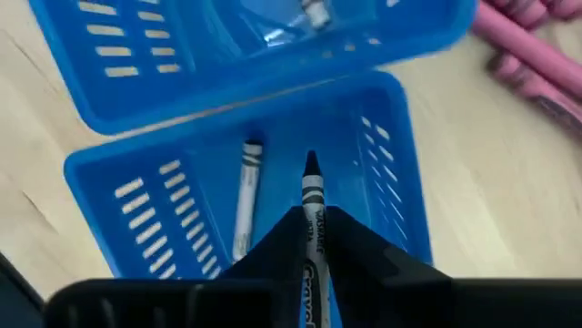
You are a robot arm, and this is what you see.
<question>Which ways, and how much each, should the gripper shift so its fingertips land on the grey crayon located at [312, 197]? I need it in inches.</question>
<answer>Left: 0.1 inches, up: 0.4 inches, back: 0.1 inches</answer>
